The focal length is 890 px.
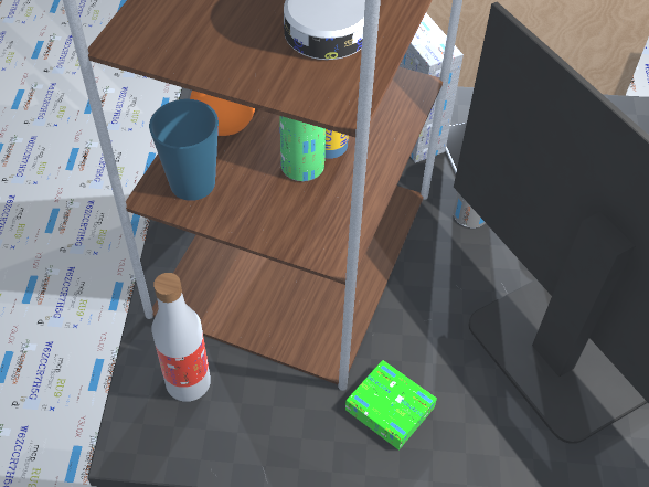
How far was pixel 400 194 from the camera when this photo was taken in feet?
4.504

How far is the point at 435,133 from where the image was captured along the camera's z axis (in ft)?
4.134

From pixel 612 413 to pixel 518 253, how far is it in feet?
0.766

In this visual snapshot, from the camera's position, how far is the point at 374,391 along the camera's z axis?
1.147 metres

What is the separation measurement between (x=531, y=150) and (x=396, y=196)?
327 millimetres

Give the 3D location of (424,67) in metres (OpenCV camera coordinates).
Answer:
(0.141, -0.249, 1.276)

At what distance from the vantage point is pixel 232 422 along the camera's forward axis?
1146 mm

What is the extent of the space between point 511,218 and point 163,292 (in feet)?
1.545

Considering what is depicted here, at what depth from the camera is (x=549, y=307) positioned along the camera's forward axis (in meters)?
1.136

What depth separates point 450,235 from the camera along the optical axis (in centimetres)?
133.6

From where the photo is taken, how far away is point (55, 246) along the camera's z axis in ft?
6.806

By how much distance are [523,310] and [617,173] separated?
0.336 m

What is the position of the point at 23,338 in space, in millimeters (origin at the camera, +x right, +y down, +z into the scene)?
(-661, 209, 1923)

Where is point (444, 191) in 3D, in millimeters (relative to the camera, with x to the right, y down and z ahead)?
(184, -80, 1387)

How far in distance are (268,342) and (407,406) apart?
0.684ft

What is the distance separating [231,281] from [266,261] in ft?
0.200

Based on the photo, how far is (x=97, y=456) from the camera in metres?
1.113

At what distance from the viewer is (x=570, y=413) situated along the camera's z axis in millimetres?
1156
